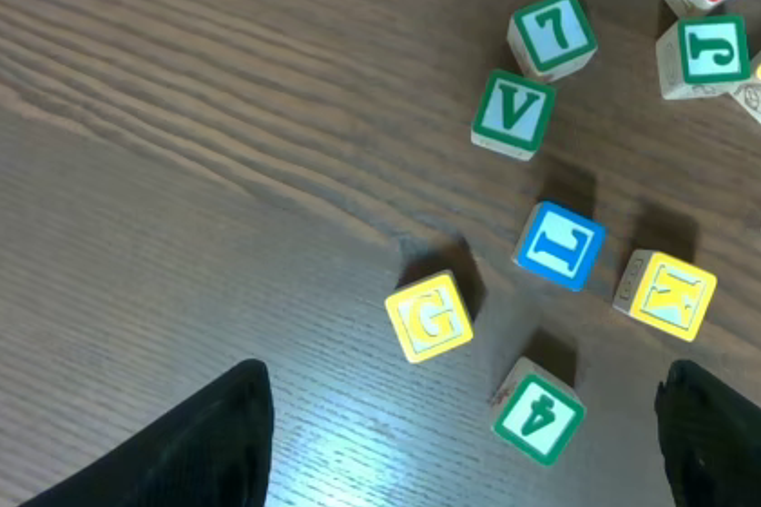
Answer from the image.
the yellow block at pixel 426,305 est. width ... 3 cm
